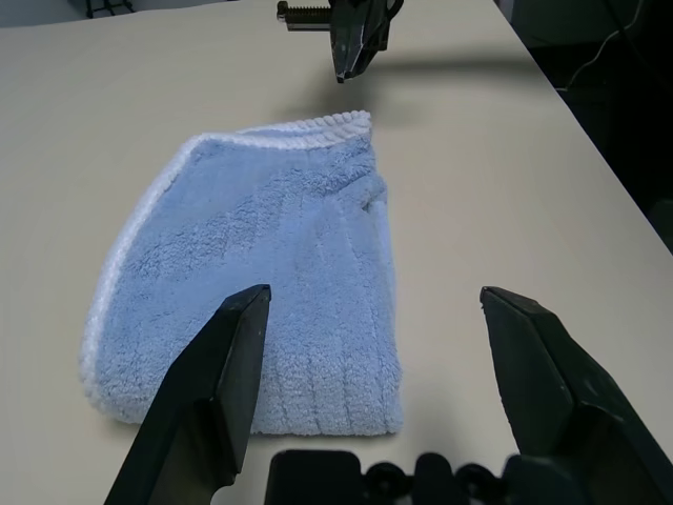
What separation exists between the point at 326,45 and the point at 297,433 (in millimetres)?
397

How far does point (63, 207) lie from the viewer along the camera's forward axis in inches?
11.58

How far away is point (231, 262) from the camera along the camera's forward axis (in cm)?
19.0

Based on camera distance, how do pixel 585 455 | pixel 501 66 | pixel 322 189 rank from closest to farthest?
pixel 585 455, pixel 322 189, pixel 501 66

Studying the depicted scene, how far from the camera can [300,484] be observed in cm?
6.1

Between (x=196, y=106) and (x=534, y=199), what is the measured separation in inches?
11.69

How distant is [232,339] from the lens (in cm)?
9.1

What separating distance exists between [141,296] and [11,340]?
0.103 meters

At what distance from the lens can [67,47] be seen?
54.8 cm

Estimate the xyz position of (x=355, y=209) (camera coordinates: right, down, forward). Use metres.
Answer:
(0.010, -0.023, 0.207)

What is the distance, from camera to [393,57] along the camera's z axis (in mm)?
397

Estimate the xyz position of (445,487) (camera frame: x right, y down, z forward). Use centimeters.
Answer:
(1.6, 3.4, 6.1)

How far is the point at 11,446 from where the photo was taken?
0.178 m

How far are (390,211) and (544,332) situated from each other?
0.165 m

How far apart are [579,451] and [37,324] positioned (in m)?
0.254

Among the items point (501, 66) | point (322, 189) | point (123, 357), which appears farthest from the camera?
point (501, 66)

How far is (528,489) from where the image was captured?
6.0cm

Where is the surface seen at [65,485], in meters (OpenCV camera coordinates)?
(-0.108, 0.092, 0.164)

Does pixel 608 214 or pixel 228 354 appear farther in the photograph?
pixel 608 214

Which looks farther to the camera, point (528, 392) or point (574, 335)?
point (574, 335)

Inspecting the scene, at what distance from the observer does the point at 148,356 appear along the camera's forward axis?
15.4cm

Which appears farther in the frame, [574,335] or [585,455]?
[574,335]

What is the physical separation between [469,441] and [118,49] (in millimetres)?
584
